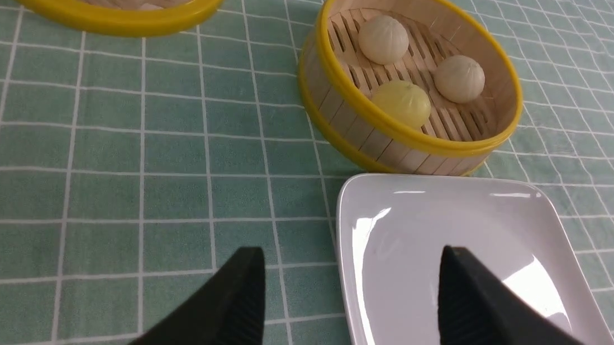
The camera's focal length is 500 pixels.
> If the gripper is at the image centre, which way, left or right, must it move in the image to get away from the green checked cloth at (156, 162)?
right
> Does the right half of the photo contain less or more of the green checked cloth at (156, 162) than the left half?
less
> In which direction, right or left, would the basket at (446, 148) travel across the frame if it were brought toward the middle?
left
